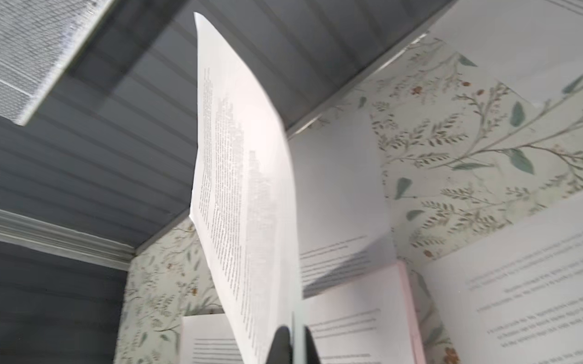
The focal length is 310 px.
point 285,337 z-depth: 89 mm
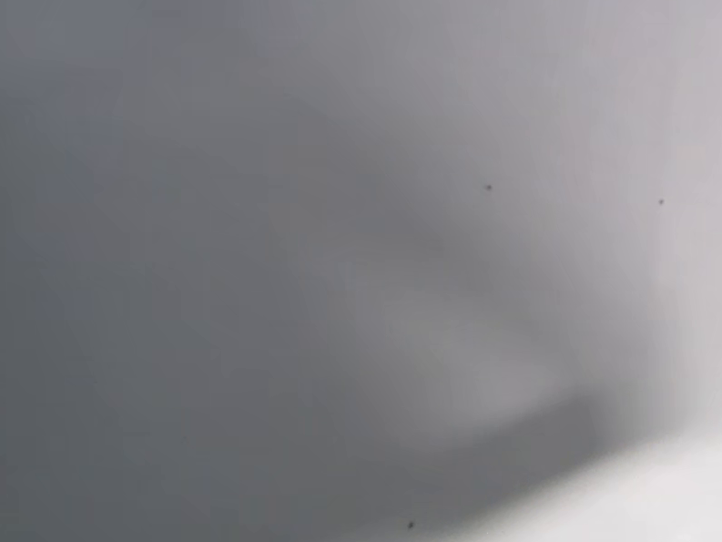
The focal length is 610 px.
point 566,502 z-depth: 111 mm
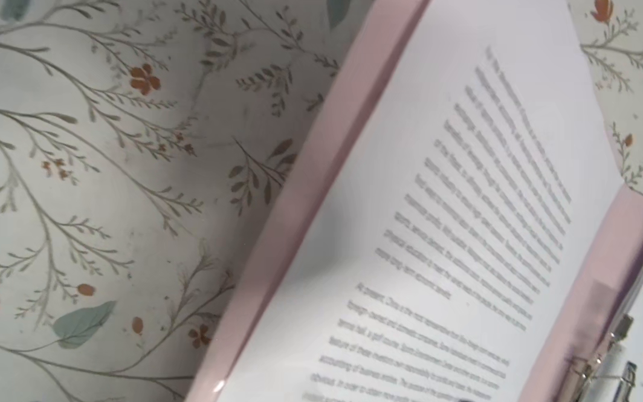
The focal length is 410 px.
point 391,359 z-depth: 166 mm
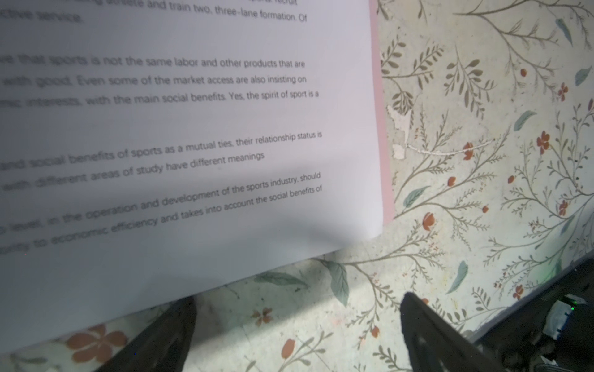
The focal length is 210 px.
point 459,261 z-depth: 161 mm
